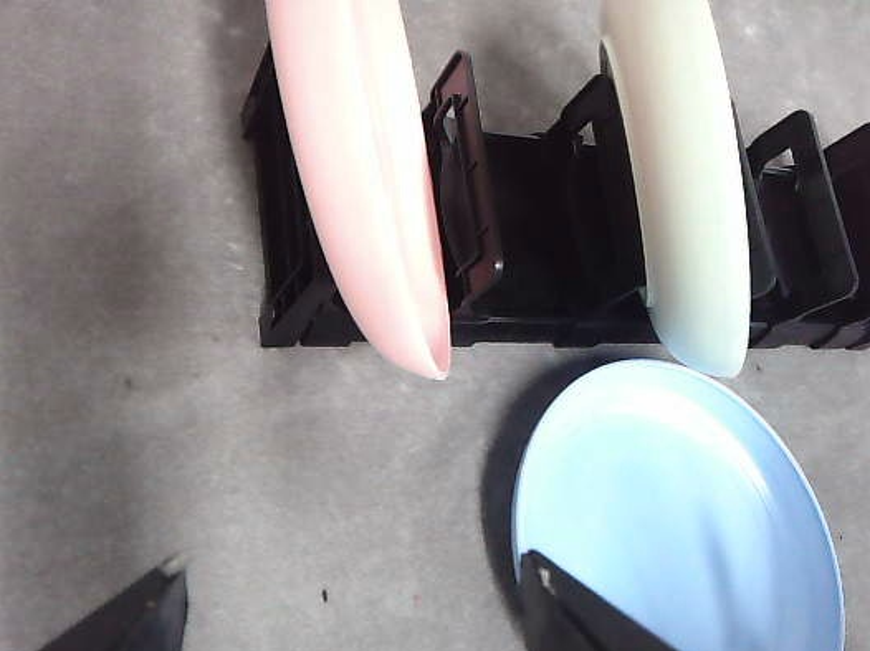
Operator: If a person carried the rack @ (541, 213) to the cream plate @ (680, 184), would they be moving it farther from the camera or closer to the camera?
Robot: closer
Operator: Keeping the rack @ (541, 213) where it is, which way must the cream plate @ (680, 184) be moved to reach it, right or left?
Robot: left
Operator: In the camera view, which horizontal direction from the blue plate @ (674, 529) is the gripper in?
Robot: left
Operator: The cream plate @ (680, 184) won't move. To reach it, does the blue plate @ (674, 529) go up or down in the image?
Robot: up
Operator: If the robot picked up the rack @ (541, 213), which way would it have to carry it in the image to reach the blue plate @ (674, 529), down or up?
Robot: down
